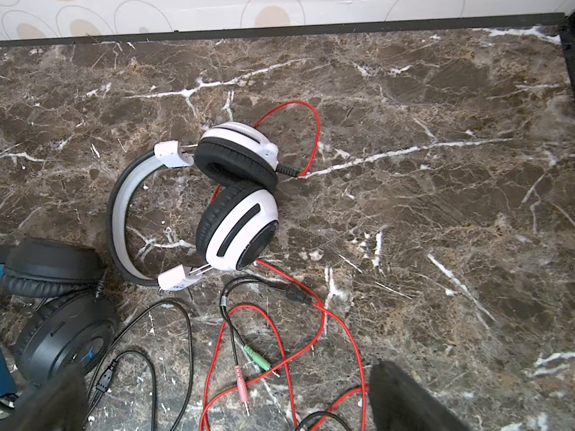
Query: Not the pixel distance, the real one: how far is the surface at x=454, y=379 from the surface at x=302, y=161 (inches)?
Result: about 10.7in
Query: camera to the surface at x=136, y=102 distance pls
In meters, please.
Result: about 0.426m
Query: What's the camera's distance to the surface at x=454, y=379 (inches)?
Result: about 13.8in
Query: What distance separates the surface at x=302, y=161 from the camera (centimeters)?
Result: about 40.8cm
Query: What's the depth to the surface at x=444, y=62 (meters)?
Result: about 0.449m
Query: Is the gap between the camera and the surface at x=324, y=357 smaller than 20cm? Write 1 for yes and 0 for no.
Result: 0
